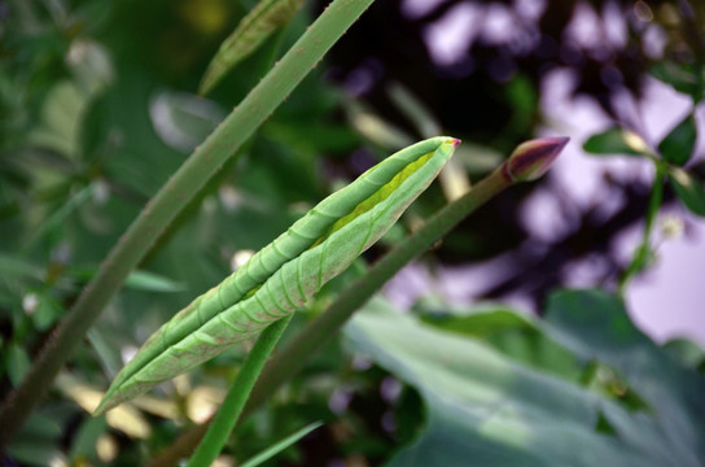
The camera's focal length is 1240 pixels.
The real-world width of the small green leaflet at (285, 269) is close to 29 millimeters.
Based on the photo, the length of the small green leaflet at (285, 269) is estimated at 199 millimeters.
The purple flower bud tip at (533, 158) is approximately 18 millimeters in width.
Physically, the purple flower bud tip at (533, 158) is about 35 millimeters in length.
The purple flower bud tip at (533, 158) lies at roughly 609 millimeters from the camera.
